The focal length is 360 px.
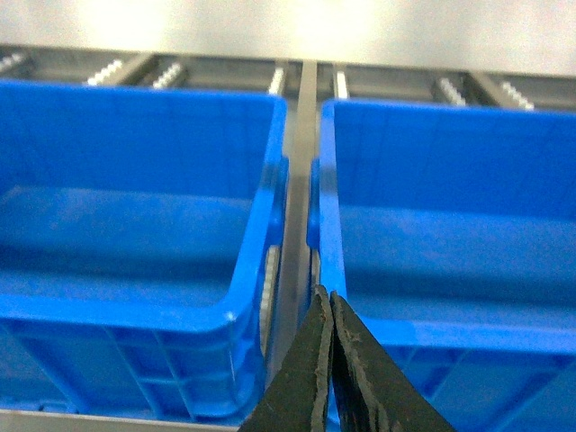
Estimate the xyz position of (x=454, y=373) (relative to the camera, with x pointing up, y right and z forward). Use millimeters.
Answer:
(-88, 94, 212)

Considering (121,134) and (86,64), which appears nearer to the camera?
(121,134)

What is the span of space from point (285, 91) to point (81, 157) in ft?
1.862

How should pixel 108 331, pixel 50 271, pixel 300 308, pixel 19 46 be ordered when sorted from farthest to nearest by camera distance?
pixel 19 46 > pixel 50 271 > pixel 300 308 > pixel 108 331

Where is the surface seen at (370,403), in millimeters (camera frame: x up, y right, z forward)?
(-31, 13, 63)

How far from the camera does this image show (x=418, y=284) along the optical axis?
0.428 meters

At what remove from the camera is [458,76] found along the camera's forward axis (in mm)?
973

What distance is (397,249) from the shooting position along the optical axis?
465mm

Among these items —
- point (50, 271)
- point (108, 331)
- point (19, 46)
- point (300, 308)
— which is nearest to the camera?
point (108, 331)

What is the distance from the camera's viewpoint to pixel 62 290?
405mm

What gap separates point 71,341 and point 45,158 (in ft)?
1.250

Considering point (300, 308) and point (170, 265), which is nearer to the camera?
point (300, 308)

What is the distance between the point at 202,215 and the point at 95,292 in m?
0.159

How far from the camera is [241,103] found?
0.422m

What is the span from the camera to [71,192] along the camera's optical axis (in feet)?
1.708

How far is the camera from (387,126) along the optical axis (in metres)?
0.432

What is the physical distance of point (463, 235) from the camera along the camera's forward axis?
0.489 m

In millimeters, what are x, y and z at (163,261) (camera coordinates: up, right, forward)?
(-45, -160, 438)

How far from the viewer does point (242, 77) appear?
995 mm

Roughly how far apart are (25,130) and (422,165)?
51.8 cm

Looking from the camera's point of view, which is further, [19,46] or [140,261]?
[19,46]

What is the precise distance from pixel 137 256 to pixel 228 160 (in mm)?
167

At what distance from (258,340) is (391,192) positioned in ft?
0.953
